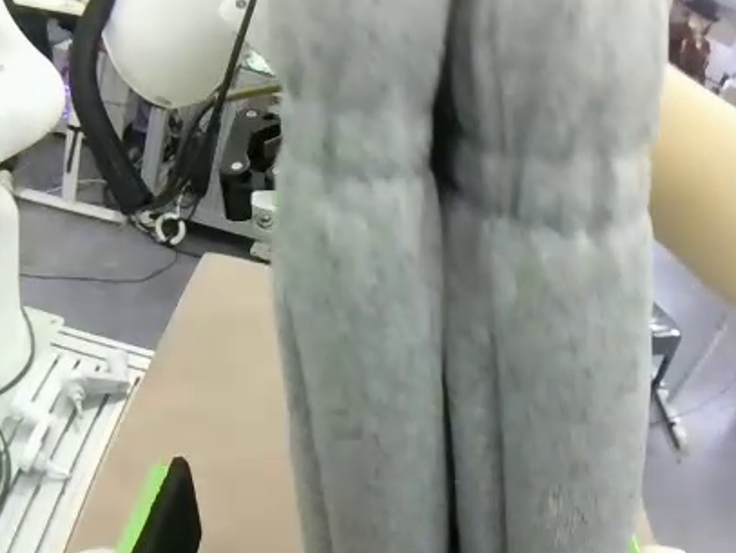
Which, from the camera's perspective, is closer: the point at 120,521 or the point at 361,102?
the point at 361,102

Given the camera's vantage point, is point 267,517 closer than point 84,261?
Yes

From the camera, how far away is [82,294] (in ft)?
6.816

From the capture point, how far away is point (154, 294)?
2.199m

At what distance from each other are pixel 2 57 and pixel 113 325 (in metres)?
1.470

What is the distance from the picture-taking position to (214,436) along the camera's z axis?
2.057ft

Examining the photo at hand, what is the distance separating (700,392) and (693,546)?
92.9 centimetres

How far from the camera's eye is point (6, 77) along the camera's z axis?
2.044ft

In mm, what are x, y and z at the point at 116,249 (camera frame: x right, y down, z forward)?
(-943, -106, 2352)

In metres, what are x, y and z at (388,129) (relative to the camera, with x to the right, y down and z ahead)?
(0.002, -0.017, 0.075)

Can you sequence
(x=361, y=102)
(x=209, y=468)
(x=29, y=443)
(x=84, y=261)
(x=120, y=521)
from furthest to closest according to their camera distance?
(x=84, y=261)
(x=29, y=443)
(x=209, y=468)
(x=120, y=521)
(x=361, y=102)

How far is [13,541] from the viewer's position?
58.9 cm

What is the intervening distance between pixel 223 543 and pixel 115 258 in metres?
1.979

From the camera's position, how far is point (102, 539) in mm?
488

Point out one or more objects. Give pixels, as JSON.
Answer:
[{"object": "pants", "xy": [464, 203]}]

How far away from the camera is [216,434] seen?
2.060ft

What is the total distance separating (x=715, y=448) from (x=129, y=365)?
221.7cm

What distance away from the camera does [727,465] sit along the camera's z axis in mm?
2150
